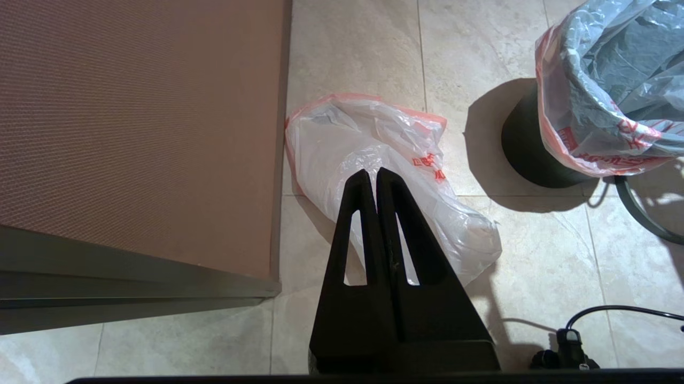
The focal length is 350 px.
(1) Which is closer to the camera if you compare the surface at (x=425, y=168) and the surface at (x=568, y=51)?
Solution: It's the surface at (x=568, y=51).
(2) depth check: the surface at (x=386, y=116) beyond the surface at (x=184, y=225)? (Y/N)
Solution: Y
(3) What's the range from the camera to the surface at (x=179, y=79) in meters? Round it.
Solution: That's 0.29m.
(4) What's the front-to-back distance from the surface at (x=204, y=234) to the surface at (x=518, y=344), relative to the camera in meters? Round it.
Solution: About 0.29m further away.
